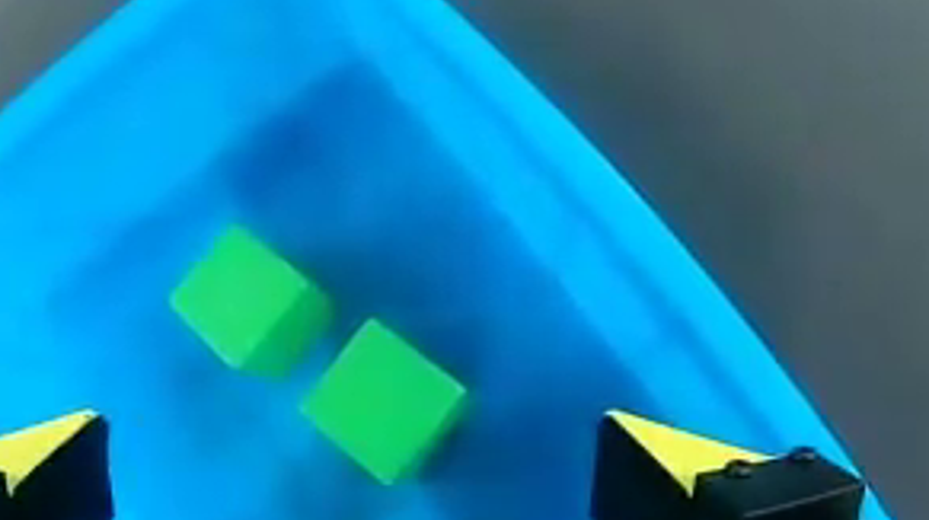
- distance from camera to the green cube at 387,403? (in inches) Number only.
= 6.0
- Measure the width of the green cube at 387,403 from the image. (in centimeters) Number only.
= 3.2
